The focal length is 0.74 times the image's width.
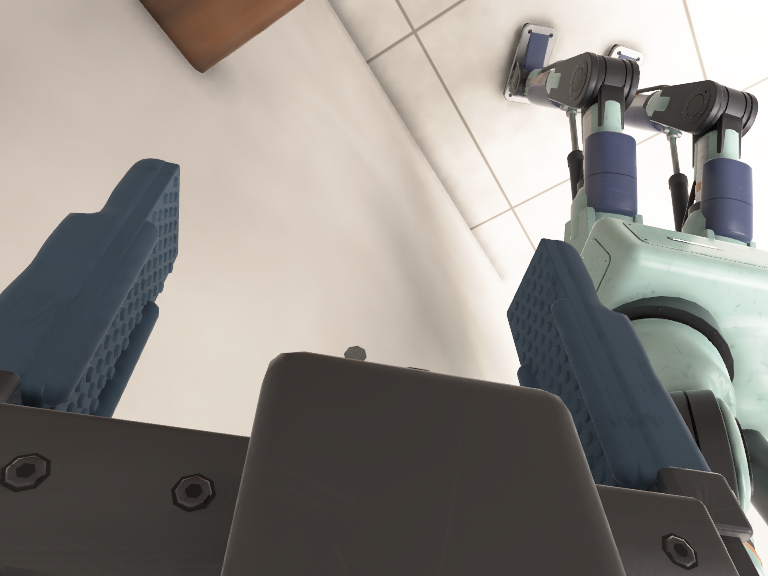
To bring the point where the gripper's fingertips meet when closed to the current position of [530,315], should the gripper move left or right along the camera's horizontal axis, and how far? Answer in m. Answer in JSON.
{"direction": "right", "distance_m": 0.046}

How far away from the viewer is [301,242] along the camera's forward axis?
1.765 feet

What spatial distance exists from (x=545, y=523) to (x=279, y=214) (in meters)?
0.49

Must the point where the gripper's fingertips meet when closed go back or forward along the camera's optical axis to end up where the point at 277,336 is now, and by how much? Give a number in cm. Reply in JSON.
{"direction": "forward", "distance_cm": 26.9}

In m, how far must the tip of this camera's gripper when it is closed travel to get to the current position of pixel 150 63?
0.36

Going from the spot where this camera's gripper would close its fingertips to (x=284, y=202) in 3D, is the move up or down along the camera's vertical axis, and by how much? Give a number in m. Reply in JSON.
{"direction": "up", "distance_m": 0.069}

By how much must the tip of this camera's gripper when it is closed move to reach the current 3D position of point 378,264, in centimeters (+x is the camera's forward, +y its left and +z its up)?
(55.3, 0.0, 1.7)

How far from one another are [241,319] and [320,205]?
25.7 centimetres

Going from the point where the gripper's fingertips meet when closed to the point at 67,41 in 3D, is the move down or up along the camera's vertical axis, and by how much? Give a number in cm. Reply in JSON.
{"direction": "up", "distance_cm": 14.2}

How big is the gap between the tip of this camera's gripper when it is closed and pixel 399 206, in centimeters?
79.2

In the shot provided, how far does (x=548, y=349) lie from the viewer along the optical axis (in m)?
0.14

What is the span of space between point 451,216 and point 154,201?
1247 millimetres

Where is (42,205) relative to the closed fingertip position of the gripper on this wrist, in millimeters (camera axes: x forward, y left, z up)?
(128, 162, 29)

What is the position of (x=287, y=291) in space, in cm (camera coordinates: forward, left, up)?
(47.1, 7.9, -0.3)

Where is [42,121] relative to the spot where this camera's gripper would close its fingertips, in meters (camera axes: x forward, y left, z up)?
(0.153, 0.177, 0.078)

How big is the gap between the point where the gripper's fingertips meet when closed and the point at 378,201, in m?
0.69

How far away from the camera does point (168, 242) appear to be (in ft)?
0.47

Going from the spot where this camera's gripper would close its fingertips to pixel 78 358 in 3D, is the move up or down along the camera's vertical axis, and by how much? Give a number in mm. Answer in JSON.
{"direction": "down", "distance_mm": 23}

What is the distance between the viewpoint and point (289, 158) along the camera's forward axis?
1.985 ft

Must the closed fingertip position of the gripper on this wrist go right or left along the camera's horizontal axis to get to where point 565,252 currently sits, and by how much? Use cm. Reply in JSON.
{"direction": "right", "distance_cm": 5.4}
